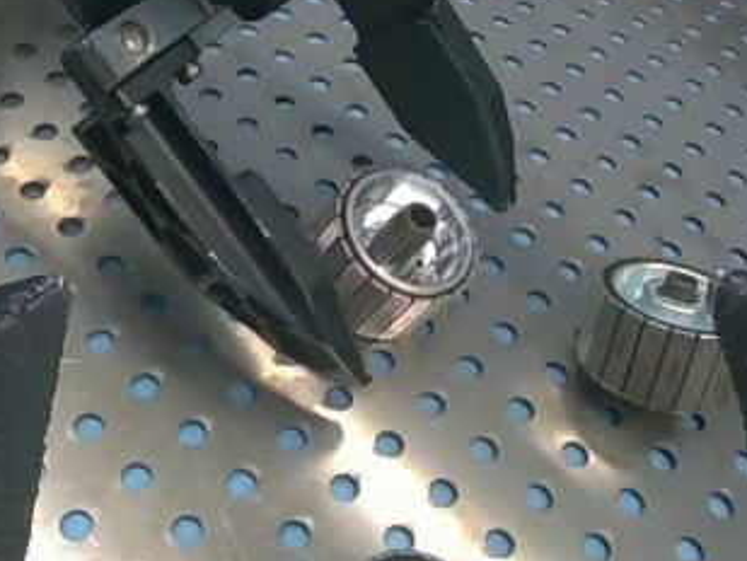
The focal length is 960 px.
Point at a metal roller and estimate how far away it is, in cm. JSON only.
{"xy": [646, 337], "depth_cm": 21.7}
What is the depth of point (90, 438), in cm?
20.3
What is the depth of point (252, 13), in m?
0.185
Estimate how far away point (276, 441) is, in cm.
21.0
